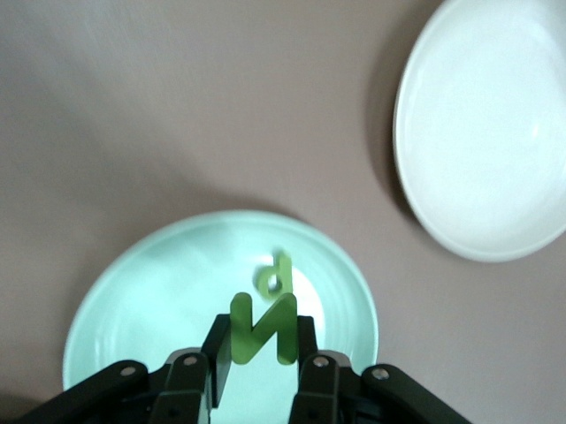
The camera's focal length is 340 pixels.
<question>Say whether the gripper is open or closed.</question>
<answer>Partly closed, gripping something</answer>
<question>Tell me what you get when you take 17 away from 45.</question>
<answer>Taking 17 away from 45 leaves 28.</answer>
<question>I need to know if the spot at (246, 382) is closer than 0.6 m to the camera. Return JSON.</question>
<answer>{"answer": true}</answer>
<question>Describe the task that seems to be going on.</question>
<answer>The gripper seems to be picking up a green letter-shaped piece from a plate or placing it there.</answer>
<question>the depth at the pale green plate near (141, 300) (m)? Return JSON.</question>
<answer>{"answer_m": 0.224}</answer>
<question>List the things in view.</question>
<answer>Two plates, green letter-shaped pieces, black gripper</answer>
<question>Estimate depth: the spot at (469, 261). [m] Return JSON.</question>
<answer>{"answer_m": 0.295}</answer>
